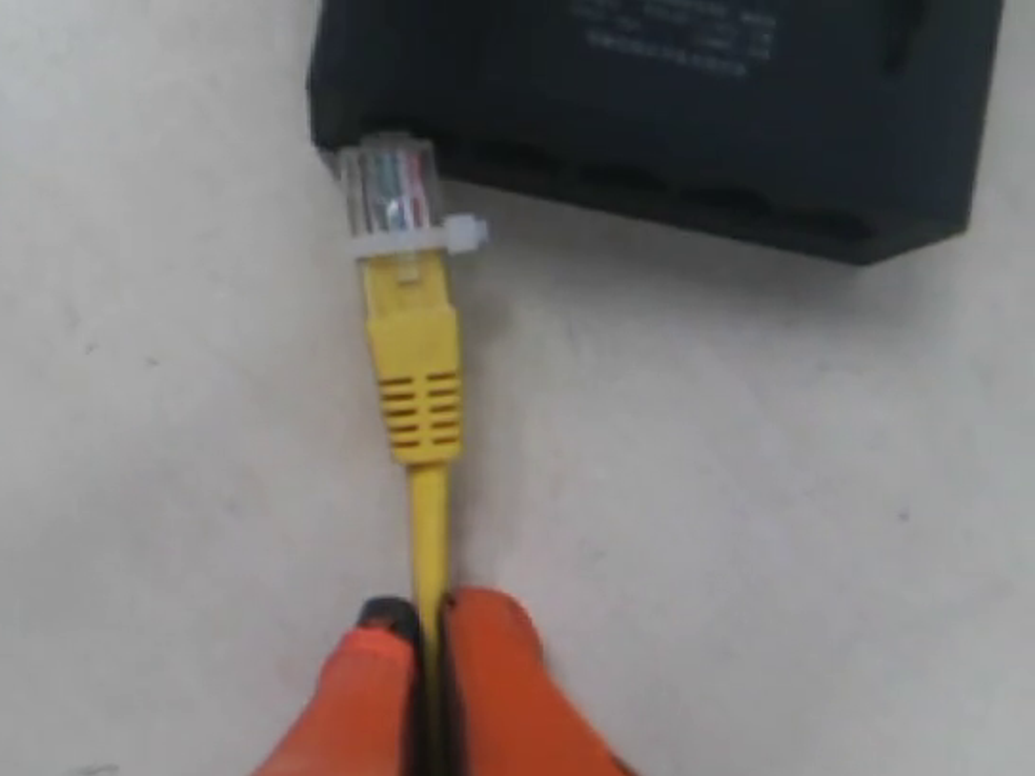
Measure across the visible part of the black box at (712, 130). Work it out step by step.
Physical size ~ 8.2 cm
Edges: (313, 130), (982, 130)
Size in the image = 982 - 313 = 669 px
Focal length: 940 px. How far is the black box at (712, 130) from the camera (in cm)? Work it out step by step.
Depth = focal length * physical size / size in the image = 940 * 8.2 / 669 = 11.5 cm
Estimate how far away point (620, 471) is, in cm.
13.8
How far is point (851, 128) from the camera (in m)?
0.11
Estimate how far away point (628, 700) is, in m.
0.14
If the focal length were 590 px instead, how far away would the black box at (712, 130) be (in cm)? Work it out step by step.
Depth = focal length * physical size / size in the image = 590 * 8.2 / 669 = 7.2 cm
